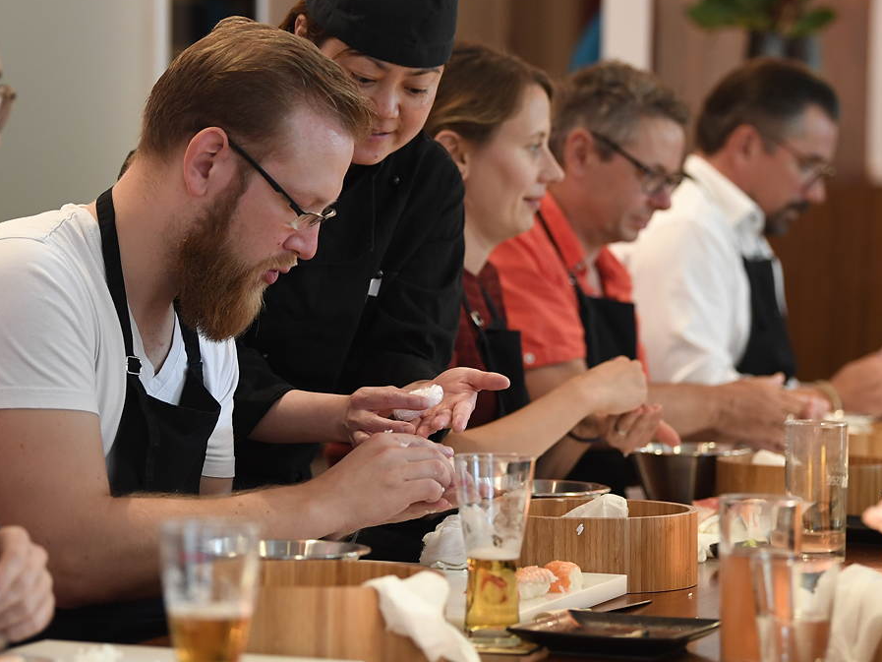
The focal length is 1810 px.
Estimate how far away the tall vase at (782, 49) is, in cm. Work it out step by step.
Opposite edges: (745, 46), (818, 52)
Actual size ≈ 27.4 cm
Size in the image = √((818 − 745)² + (52 − 46)²) = 73 px
Distance = focal length × actual size / size in the image = 1810 × 27.4 / 73 = 679.4 cm
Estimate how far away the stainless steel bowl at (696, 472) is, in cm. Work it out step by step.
Opposite edges: (634, 452), (748, 451)
Actual size ≈ 19.1 cm
Size in the image = √((748 − 634)² + (452 − 451)²) = 114 px
Distance = focal length × actual size / size in the image = 1810 × 19.1 / 114 = 303.3 cm
